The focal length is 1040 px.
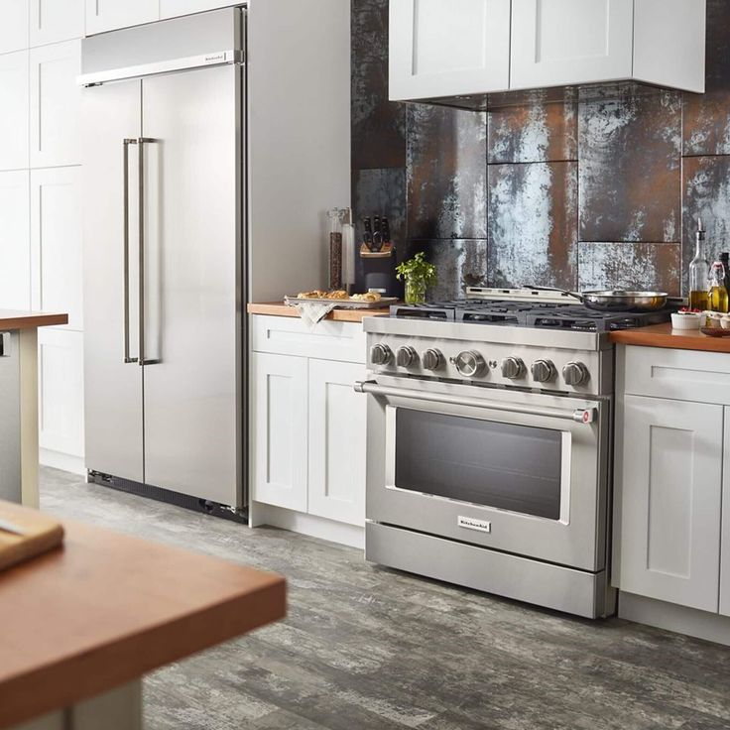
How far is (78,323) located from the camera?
16.3 ft

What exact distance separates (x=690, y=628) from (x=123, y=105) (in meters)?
3.12

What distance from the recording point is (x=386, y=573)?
3.68 metres

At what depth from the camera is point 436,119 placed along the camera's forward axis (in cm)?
426

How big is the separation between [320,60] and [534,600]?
7.94 feet

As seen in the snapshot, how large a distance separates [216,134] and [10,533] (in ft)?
10.2

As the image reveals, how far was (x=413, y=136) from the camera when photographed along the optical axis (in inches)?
172

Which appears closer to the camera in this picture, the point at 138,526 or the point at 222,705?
the point at 222,705

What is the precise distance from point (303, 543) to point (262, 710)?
146cm

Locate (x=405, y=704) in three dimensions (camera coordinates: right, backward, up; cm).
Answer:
(10, -263, -86)

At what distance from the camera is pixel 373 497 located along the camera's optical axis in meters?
3.70

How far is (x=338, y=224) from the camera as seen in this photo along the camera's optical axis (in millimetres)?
4410

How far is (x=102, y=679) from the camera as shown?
947 millimetres

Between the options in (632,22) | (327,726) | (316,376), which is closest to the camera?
(327,726)

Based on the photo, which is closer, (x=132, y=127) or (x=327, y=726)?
(x=327, y=726)

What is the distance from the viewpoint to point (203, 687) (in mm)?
2746

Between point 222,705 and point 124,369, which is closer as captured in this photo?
point 222,705

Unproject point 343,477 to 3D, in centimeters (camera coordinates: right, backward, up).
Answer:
(-8, -391, -42)

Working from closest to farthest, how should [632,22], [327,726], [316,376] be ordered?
1. [327,726]
2. [632,22]
3. [316,376]

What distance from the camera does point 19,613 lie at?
1.02m

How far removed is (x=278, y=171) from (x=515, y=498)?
5.68 feet

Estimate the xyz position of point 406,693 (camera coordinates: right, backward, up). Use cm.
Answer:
(11, -270, -85)

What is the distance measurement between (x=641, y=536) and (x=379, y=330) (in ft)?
3.62
